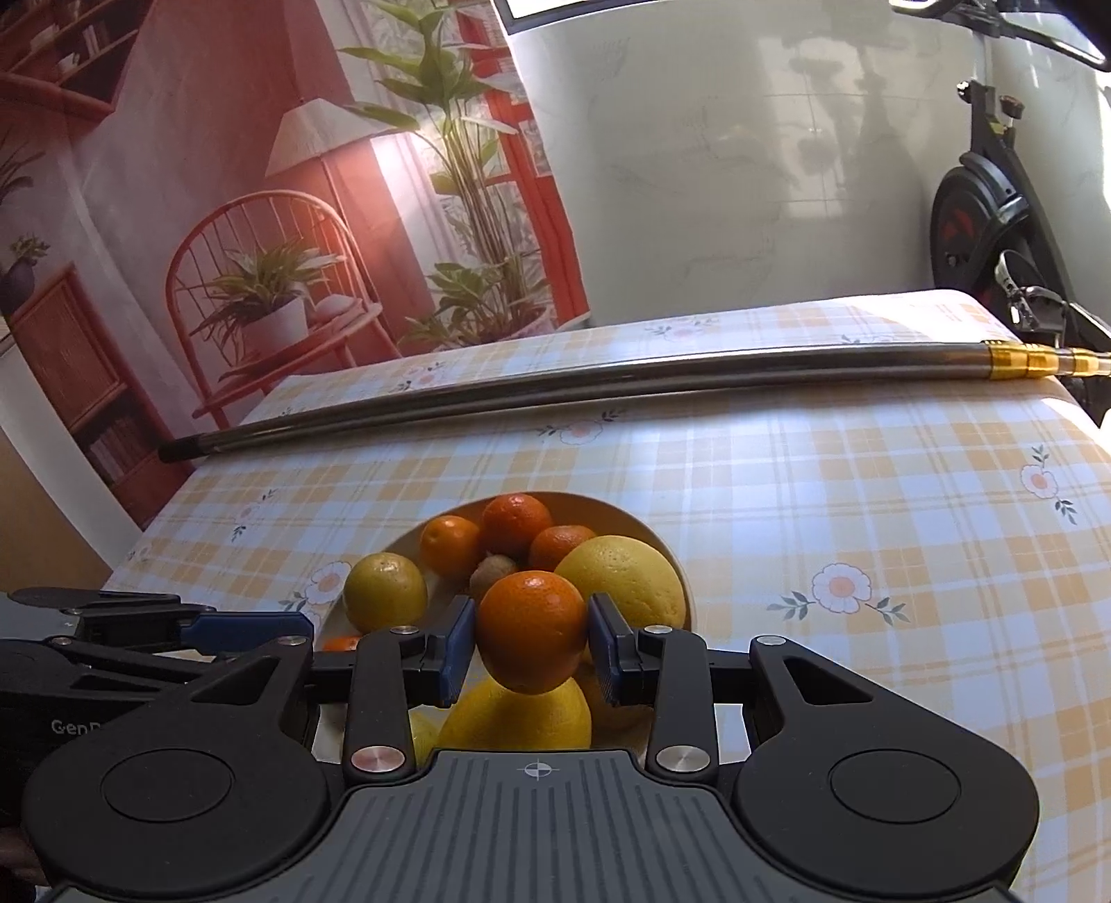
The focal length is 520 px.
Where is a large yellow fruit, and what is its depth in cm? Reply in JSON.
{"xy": [626, 569], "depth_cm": 20.1}
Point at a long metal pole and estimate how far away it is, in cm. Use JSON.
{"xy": [923, 358], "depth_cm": 28.4}
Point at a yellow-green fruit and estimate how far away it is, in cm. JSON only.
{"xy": [383, 590], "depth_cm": 25.0}
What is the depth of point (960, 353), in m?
0.270
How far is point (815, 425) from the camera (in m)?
0.300
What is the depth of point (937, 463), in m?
0.240
